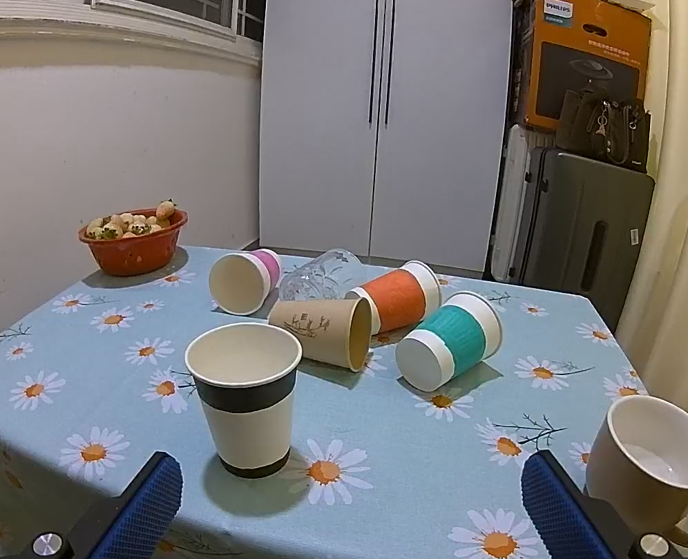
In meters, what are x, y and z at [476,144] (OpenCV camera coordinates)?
(0.523, -0.557, 1.593)

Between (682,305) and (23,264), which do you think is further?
(682,305)

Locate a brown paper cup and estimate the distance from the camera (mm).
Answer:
[322,329], 380 mm

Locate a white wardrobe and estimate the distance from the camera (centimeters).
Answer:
[381, 68], 156.2 centimeters

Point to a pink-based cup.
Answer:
(243, 281)

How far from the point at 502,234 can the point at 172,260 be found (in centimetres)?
132.1

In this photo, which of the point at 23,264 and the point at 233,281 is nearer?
the point at 233,281

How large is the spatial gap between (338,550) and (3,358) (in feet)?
1.45

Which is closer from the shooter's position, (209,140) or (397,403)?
(397,403)

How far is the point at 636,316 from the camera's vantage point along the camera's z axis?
109.1 cm

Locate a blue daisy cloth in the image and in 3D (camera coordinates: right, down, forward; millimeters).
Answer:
(423, 434), at (64, 123, 321)

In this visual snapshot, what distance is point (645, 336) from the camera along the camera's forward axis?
3.486ft

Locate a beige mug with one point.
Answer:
[654, 468]

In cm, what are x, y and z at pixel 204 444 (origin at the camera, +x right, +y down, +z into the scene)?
(-10.9, 12.5, 29.8)

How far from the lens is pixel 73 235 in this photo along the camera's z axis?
858 mm

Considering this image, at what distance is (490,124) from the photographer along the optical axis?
1.55m

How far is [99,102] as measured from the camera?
0.85 m

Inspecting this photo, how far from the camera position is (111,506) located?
7.3 centimetres

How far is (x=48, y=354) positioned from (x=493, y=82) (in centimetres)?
167.1

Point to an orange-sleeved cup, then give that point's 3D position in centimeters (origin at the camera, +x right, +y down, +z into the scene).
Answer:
[396, 299], at (5.5, 2.1, 45.0)

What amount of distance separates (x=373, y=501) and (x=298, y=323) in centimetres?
18.4

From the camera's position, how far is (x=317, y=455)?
29.6 centimetres

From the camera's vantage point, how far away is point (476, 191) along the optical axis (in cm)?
166.4
